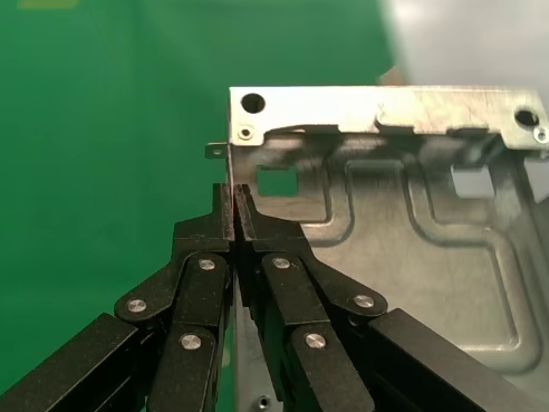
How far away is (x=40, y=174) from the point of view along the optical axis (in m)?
0.279

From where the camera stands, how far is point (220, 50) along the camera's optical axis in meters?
0.344

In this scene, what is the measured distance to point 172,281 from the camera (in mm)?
110

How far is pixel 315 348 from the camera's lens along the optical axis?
0.087 metres

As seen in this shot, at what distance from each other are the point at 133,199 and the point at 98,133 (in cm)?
5.0

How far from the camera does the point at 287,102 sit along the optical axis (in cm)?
17.7

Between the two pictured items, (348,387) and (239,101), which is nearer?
(348,387)

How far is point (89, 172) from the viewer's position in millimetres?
288

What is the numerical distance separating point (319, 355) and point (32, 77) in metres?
0.289

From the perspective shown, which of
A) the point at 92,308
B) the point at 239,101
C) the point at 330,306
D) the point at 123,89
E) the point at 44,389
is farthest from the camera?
the point at 123,89

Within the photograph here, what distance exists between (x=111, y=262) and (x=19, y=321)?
58mm

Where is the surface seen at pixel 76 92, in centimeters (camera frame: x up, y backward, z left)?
(7.4, -30.2, 12.9)

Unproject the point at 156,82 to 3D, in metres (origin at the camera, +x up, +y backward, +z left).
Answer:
(0.084, -0.321, 0.080)

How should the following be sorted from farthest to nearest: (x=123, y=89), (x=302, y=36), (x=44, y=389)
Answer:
(x=302, y=36) > (x=123, y=89) > (x=44, y=389)

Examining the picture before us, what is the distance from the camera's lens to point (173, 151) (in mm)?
309

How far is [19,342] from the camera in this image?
9.73 inches

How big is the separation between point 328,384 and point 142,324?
3.8cm

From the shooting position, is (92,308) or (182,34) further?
(182,34)

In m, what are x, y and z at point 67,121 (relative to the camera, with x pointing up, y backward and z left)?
(0.054, -0.294, 0.132)

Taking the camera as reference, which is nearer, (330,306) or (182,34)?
(330,306)

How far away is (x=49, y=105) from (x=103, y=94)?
0.115ft

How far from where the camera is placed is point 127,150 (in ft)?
0.983
